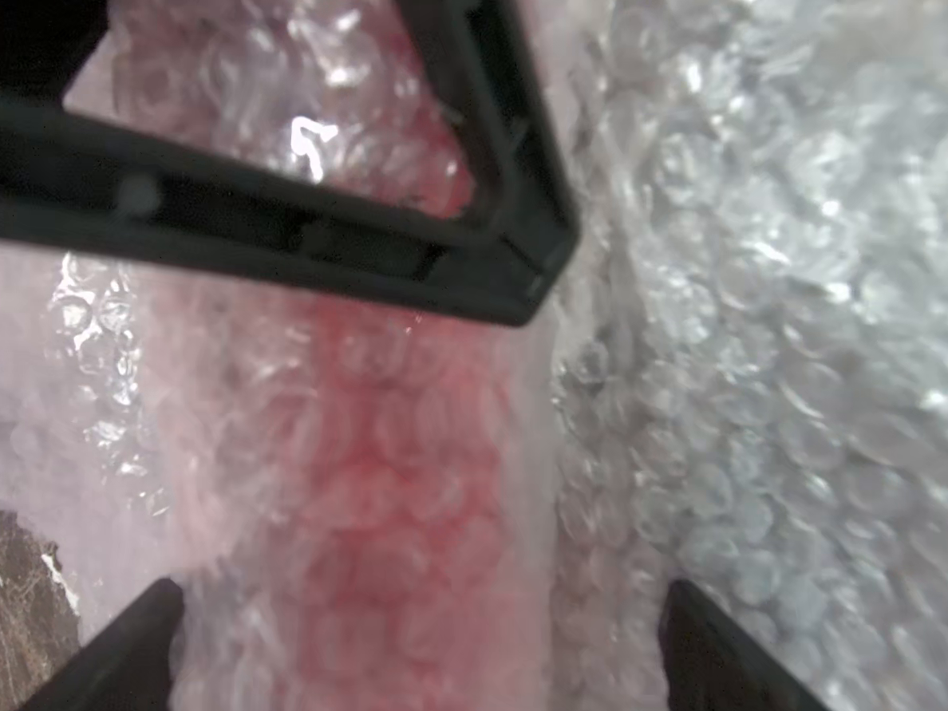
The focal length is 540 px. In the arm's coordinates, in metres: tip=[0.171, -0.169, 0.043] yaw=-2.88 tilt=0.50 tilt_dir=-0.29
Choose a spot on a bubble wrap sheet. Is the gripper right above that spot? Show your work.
Bubble wrap sheet: at (866, 33)
Going straight down, the gripper lands at: (484, 500)
Offset right in the picture: about 0.060 m
Offset up in the picture: about 0.089 m
Picture right, in the arm's axes = (cos(yaw), sin(yaw)) = (cos(-2.88), sin(-2.88)) = (-0.966, -0.259)
Picture up, in the arm's axes = (-sin(yaw), cos(yaw)) = (0.259, -0.966)
Move = offset right * picture right + offset up * picture up = 0.060 * (-0.966, -0.259) + 0.089 * (0.259, -0.966) = (-0.035, -0.102) m
Goal = tip + move = (0.171, -0.169) + (-0.035, -0.102) = (0.136, -0.271) m
Length of the move = sqrt((-0.035)^2 + (-0.102)^2) = 0.108 m
Lined up (within 0.02 m)? 0.108 >= 0.02, so no
